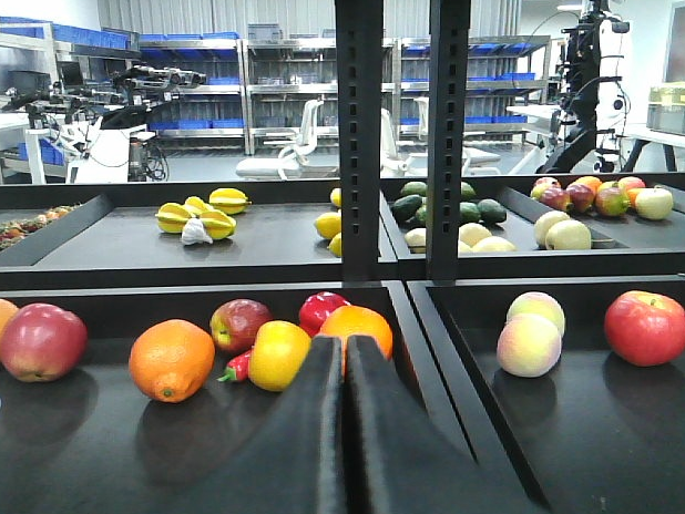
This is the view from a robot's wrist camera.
The range from the camera to point (616, 489) is 48.9 cm.
The range from the camera to point (441, 96) is 73.9 cm.
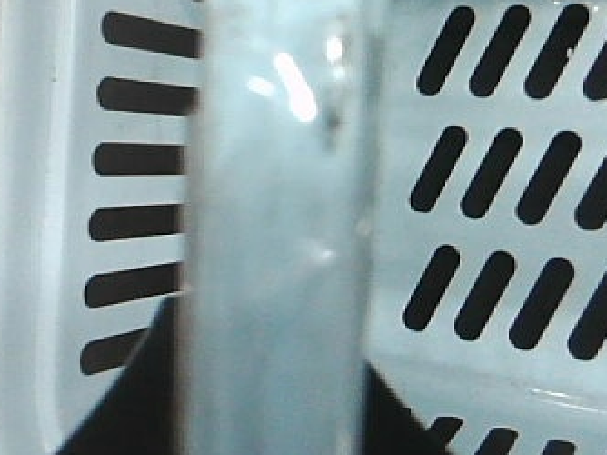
The range from the camera to point (11, 139) is 20.6 cm.
The range from the camera to point (62, 141) is 21.3 cm.
